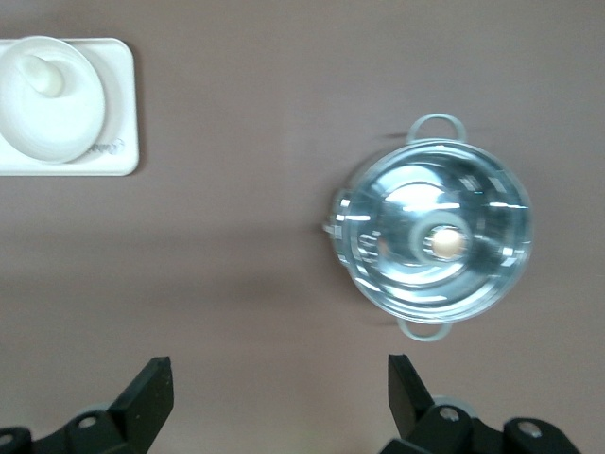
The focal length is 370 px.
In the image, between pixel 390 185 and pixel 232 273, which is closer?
pixel 390 185

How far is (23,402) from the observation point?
2.290 feet

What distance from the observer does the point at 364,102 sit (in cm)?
58.7

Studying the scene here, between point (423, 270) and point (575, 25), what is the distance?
0.435 meters

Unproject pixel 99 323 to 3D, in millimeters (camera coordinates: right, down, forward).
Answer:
(-378, 174, 670)

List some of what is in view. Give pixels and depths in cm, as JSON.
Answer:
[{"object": "plate", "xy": [66, 122], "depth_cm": 61.2}]

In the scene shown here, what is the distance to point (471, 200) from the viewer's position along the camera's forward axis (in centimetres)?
54.1

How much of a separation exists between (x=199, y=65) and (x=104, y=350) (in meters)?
0.540

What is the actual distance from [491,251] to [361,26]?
39.5cm

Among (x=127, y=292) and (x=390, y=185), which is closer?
(x=390, y=185)

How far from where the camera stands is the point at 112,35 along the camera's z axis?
0.598m

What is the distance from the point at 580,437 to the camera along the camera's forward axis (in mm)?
637

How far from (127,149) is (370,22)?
0.449 meters

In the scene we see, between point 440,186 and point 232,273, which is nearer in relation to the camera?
point 440,186

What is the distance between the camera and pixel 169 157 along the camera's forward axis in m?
0.622

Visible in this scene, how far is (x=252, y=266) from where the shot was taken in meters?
0.638

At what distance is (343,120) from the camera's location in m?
0.593

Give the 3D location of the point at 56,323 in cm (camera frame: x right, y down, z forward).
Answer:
(-46.3, 17.6, 67.4)
